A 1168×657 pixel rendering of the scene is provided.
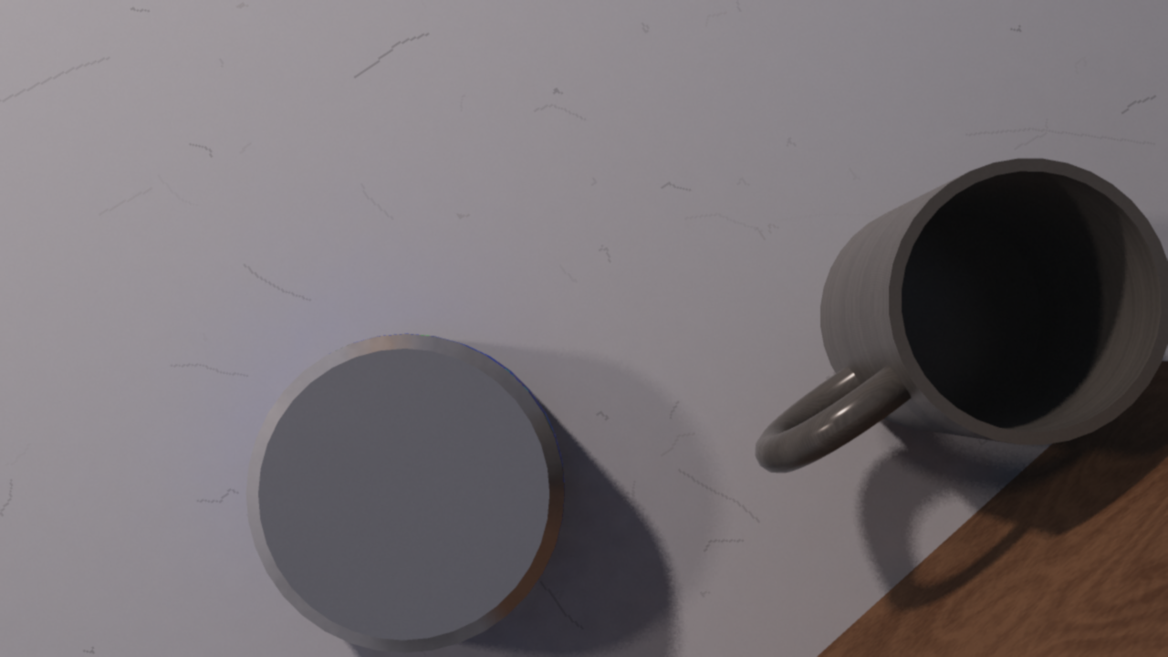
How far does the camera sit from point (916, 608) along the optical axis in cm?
41.0

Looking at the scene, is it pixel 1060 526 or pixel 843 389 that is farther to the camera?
pixel 843 389

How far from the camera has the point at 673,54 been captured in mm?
447

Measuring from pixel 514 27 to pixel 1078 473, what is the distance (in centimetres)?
20.0

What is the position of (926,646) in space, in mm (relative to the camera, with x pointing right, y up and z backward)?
(84, -78, -377)

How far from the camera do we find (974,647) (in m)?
0.35

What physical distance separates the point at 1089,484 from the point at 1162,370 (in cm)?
5.5

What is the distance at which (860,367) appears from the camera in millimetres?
404

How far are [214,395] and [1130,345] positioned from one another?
24.8cm

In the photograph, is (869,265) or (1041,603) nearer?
(1041,603)

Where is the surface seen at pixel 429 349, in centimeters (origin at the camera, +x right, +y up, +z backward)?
(-4.1, -0.5, -40.9)

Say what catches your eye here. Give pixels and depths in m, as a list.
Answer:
- mug [986, 315]: 0.442 m

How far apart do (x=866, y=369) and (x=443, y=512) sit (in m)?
0.12

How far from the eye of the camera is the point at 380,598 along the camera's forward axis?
40.6 cm

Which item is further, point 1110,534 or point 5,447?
point 5,447

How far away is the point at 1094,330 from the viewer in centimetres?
39.6

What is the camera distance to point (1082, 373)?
0.39 meters

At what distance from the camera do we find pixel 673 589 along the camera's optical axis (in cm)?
44.2
